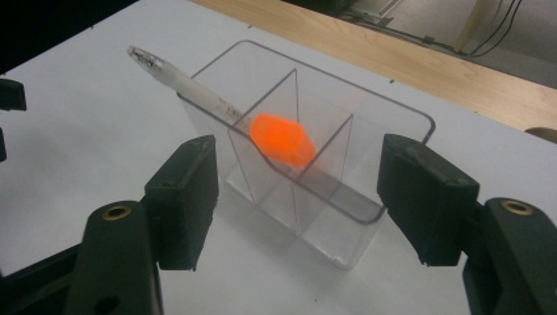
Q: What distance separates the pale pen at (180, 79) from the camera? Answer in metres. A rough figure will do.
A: 0.15 m
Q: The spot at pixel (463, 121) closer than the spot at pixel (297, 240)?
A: no
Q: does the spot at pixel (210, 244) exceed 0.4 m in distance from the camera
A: no
